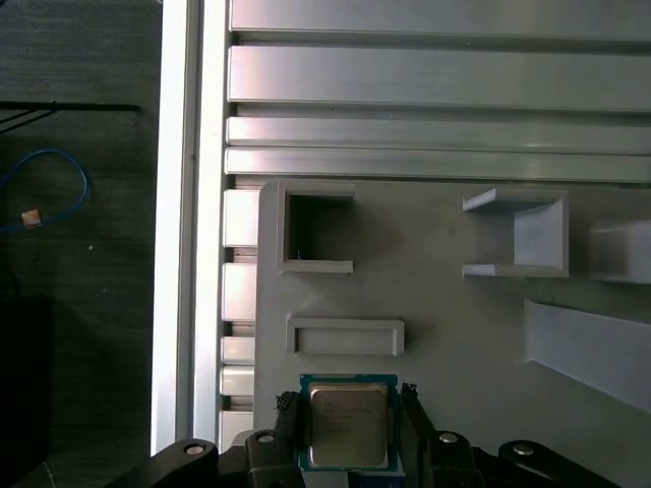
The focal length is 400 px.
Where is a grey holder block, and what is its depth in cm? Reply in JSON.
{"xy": [536, 212], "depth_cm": 19.1}
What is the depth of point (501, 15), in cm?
22.2
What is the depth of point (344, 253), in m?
0.212
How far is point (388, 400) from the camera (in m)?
0.153
